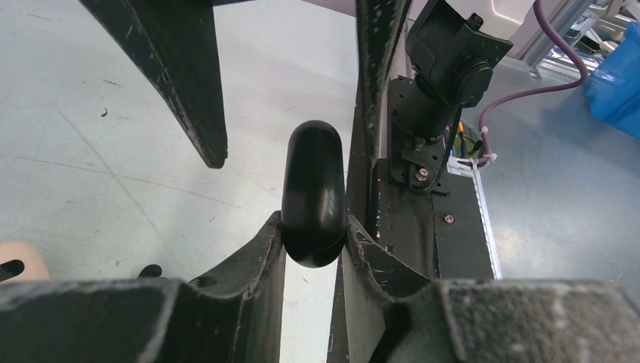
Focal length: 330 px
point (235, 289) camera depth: 6.8 centimeters.
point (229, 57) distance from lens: 41.6 centimeters.
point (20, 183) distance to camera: 25.7 centimeters.
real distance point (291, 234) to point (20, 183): 27.1 centimeters.
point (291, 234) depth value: 11.5 centimeters.
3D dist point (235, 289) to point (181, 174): 25.7 centimeters.
